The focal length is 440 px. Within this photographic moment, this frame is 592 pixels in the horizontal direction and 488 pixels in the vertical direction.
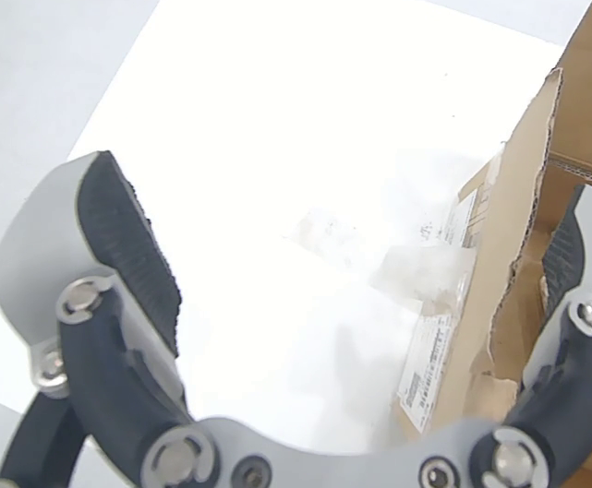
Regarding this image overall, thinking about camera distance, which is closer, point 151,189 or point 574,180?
point 574,180

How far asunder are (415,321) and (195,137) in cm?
31.3

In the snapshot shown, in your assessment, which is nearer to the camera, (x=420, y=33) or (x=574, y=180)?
(x=574, y=180)

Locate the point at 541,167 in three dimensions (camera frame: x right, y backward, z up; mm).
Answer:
(114, -191, 34)

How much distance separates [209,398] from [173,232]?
17.2 cm

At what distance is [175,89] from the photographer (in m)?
0.516

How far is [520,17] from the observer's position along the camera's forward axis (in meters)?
1.107

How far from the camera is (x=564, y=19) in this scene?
109.6 centimetres

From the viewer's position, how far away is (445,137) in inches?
18.92

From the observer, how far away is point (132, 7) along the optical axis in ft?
3.974

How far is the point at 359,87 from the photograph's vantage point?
49.8 centimetres

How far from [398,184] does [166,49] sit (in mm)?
323

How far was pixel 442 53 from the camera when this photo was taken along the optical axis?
0.493 meters

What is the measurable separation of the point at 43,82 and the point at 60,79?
45 mm

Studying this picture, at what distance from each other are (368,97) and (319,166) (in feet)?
0.336

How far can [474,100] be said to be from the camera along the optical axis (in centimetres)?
48.2

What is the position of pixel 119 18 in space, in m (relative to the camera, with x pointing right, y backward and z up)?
(-0.502, -1.210, 0.629)

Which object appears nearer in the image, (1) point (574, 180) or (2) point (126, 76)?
(1) point (574, 180)

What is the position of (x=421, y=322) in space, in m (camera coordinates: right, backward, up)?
(0.125, -0.445, -0.078)

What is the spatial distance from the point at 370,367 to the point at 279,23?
1.342 ft

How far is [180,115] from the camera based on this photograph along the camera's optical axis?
511 millimetres
